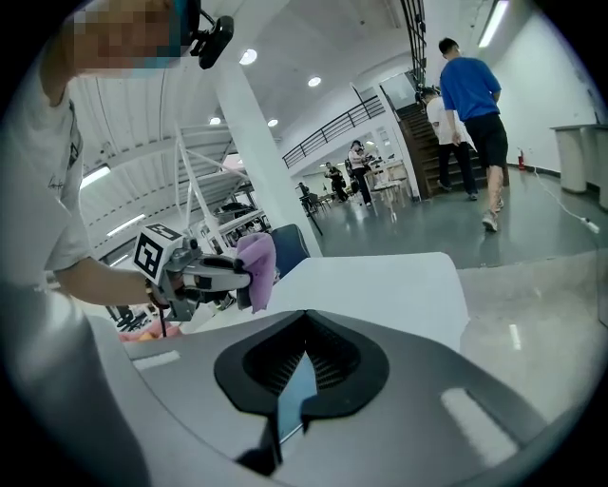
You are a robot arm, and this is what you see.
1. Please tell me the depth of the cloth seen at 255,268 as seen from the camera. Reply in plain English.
The depth is 21.3 centimeters.
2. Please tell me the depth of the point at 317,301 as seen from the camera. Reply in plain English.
The depth is 41.9 centimeters.
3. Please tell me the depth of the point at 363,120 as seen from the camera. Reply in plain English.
The depth is 486.5 centimeters.
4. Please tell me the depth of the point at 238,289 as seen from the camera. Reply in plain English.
The depth is 20.9 centimeters.
